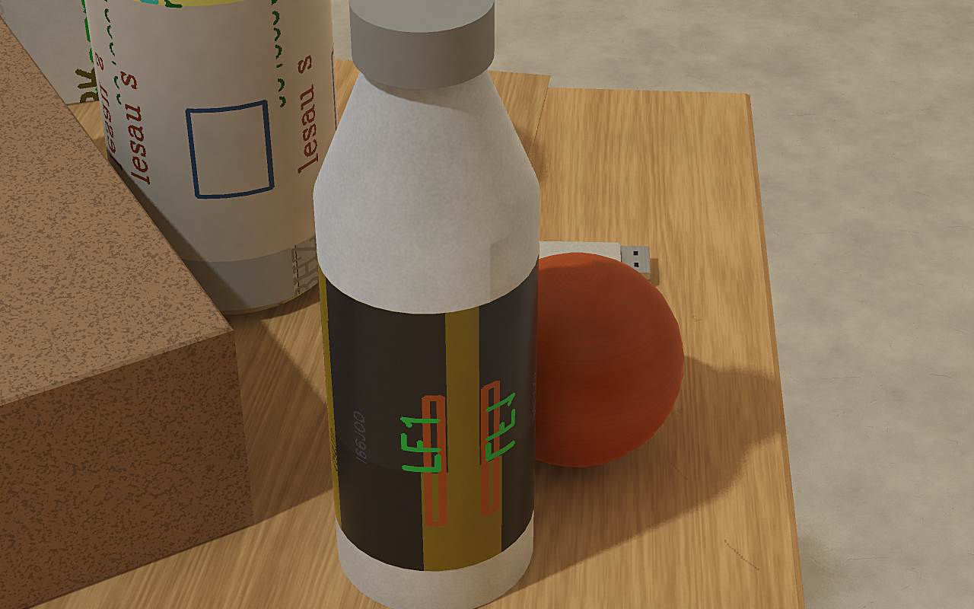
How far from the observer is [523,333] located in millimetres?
414

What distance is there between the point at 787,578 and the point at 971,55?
5.704 ft

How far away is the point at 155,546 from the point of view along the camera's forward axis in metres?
0.463

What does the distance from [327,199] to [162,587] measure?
0.122 m

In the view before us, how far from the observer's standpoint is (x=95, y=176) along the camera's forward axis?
0.491 m

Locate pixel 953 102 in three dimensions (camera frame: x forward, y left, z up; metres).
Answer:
(2.012, -0.512, 0.221)

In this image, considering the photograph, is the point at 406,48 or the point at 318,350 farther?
the point at 318,350

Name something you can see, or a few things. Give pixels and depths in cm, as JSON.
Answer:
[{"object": "bottle", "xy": [429, 312], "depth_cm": 39.5}]

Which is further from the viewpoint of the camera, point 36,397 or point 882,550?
point 882,550

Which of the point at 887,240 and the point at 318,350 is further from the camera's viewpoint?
the point at 887,240

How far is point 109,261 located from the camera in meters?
0.459

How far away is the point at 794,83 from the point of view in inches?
80.55

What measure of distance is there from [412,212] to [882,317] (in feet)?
4.498

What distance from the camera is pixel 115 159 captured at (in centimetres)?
52.7

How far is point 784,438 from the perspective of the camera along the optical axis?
506mm

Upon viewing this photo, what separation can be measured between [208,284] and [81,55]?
0.469ft

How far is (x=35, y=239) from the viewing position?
18.39 inches

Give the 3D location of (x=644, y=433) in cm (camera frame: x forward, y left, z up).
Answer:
(47.4, -4.1, -3.3)
